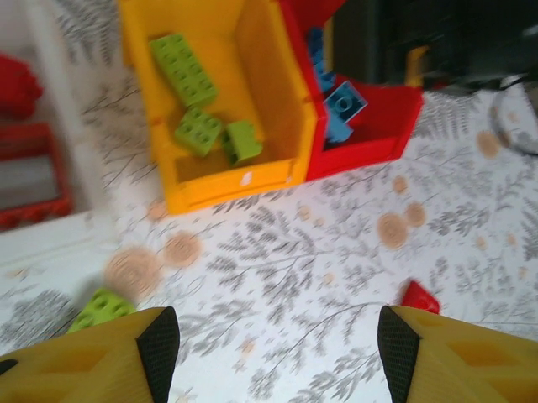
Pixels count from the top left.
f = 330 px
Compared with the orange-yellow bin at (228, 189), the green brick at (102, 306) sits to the left in the photo.
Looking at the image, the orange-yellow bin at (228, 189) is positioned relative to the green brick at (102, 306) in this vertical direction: up.
